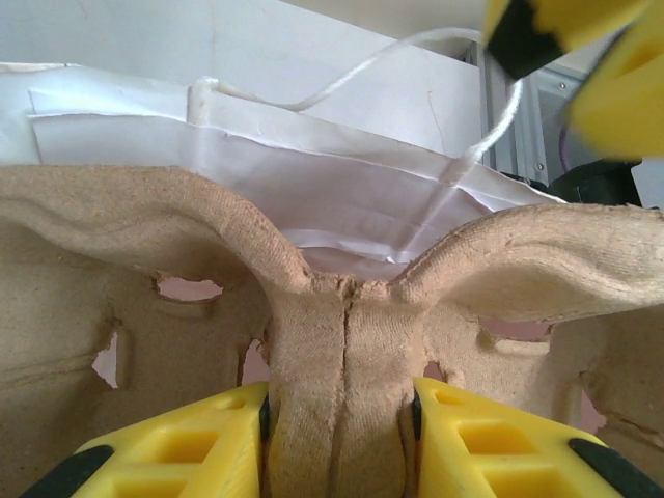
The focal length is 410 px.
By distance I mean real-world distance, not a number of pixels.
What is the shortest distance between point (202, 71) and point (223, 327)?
377 mm

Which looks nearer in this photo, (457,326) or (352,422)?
(352,422)

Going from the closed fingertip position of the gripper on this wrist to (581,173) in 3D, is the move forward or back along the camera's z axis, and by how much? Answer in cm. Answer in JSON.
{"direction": "forward", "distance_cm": 23.5}

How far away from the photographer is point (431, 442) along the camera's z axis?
0.220 feet

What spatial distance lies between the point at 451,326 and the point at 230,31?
0.442 m

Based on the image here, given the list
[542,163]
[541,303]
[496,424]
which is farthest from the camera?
[542,163]

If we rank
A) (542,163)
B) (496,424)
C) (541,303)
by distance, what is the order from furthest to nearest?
(542,163)
(541,303)
(496,424)

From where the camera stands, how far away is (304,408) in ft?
0.233

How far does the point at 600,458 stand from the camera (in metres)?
0.058

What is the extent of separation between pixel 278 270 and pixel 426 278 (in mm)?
26

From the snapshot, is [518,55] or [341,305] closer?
[341,305]

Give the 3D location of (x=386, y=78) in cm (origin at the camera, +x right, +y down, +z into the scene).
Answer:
(6.3, -19.8, 47.5)

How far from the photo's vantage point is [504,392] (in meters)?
0.108

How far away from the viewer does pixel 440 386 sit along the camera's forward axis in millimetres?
84

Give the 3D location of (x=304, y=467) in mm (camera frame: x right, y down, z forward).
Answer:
(-5, 38, 69)

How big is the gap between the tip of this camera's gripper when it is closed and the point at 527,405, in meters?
0.056

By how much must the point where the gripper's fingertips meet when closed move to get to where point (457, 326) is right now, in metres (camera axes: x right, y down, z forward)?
(0.029, -0.016, 0.006)

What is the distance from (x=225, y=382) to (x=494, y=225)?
0.243 feet

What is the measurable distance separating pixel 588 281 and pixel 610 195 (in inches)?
11.21

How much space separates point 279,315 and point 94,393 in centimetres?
7.1

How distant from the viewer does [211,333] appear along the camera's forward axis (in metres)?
0.104

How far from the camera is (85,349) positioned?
0.109m

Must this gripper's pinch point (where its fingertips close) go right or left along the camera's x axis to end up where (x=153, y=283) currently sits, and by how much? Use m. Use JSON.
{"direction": "left", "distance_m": 0.049}

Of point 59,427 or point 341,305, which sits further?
point 59,427

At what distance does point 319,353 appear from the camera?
7.2 cm

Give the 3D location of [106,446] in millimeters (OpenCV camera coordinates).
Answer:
(-35, 31, 63)

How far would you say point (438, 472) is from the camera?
0.064 m
